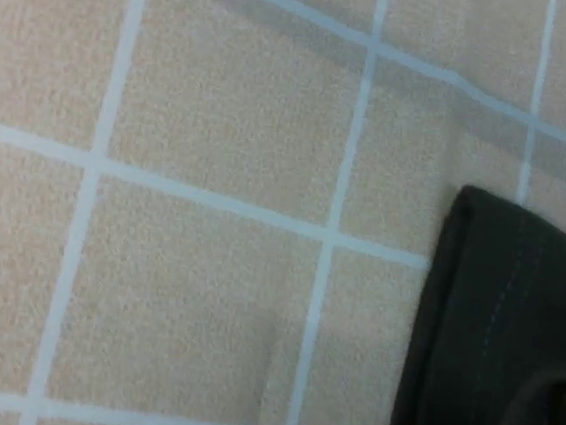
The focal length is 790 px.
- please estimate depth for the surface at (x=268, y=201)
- 15.1 centimetres or so.
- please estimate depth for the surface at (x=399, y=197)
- 16.7 centimetres or so.
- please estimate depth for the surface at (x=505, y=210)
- 17.9 centimetres or so.
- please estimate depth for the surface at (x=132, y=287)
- 13.7 centimetres or so.
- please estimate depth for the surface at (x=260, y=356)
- 14.8 centimetres or so.
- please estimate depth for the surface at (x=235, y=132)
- 14.9 centimetres or so.
